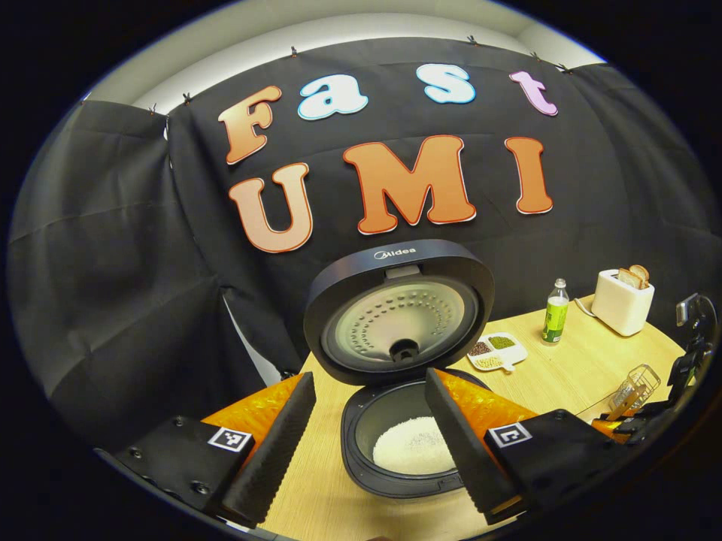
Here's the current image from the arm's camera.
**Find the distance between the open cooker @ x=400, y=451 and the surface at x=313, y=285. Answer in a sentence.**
My estimate is 32.5 cm.

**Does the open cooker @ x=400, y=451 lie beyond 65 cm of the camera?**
No.

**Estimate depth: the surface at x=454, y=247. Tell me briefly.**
Roughly 22.2 cm.

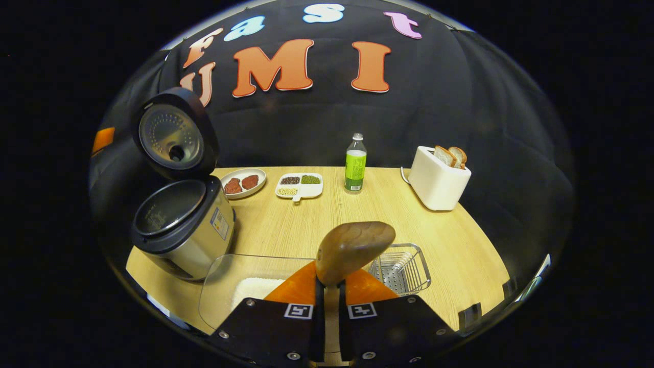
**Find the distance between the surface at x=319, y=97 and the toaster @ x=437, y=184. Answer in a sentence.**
My estimate is 55.7 cm.

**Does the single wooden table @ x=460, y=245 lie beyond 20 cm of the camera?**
Yes.

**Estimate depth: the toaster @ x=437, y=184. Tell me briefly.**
Roughly 39.1 cm.

